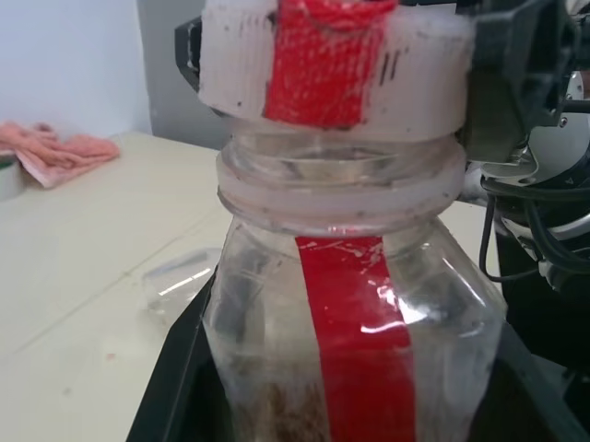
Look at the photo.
Depth reading at the surface at (20, 358)? I need it in cm. No need to be exact. Number only.
29
The surface at (143, 257) nearer to the lens than the surface at (24, 180)?
Yes.
What's the extra depth of the surface at (572, 157) beyond the surface at (175, 349)? I need it in cm. No need to be exact. Number only.
13
